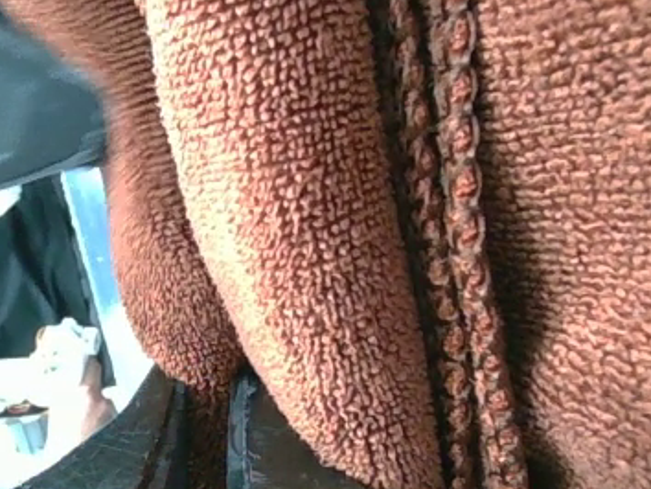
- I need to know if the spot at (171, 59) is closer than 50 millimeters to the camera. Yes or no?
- no
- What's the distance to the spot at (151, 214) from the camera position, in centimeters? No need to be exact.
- about 11 centimeters
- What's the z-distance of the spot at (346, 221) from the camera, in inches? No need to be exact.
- about 3 inches
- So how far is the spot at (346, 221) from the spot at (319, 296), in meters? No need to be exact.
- about 0.01 meters
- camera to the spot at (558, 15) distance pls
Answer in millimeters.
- about 74 millimeters
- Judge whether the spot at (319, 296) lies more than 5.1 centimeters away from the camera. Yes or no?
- yes
